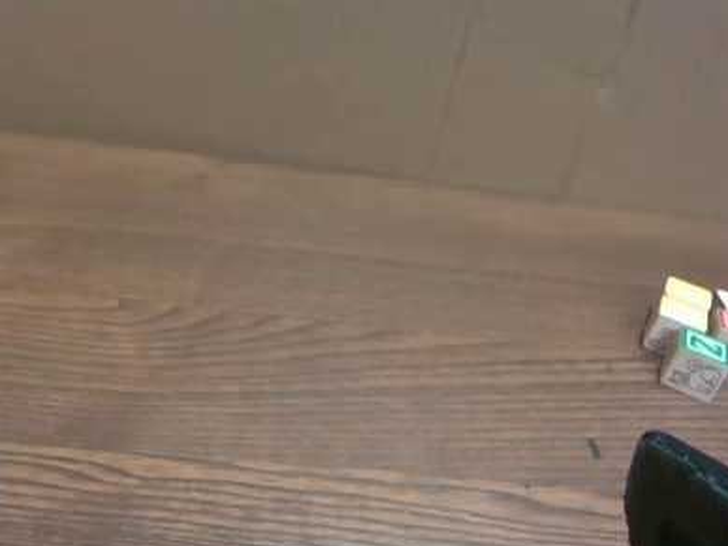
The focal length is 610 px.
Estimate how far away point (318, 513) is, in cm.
27.7
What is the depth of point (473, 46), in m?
0.557
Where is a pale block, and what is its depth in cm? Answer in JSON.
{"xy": [698, 362], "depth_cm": 37.5}
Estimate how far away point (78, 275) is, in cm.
40.8
